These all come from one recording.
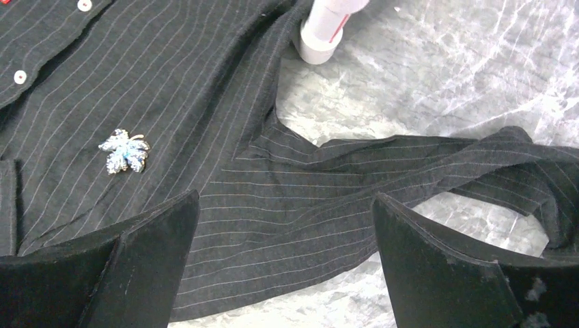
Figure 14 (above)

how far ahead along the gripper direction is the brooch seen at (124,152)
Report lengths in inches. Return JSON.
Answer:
{"result_in": 3.6}
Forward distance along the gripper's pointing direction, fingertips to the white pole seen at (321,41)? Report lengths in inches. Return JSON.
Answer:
{"result_in": 5.3}
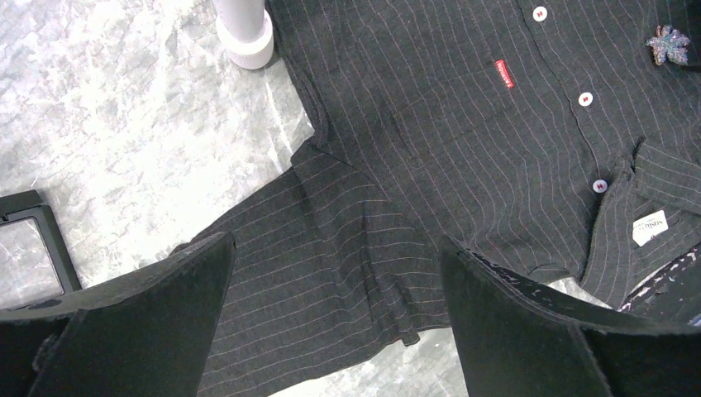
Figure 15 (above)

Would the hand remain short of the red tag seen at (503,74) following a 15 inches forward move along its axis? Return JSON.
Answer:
{"result": false}
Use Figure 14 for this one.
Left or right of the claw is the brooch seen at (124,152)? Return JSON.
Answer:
{"result": "left"}
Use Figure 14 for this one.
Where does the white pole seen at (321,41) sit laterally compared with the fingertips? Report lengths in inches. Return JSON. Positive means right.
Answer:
{"right_in": 1.0}
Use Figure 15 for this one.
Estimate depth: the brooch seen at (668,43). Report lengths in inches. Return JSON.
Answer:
{"result_in": 12.5}
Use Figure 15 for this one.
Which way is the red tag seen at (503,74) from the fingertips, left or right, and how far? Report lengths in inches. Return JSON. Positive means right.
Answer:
{"right_in": 5.2}
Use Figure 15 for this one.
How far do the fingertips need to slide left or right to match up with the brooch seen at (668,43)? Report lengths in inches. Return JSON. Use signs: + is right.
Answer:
{"right_in": 11.5}
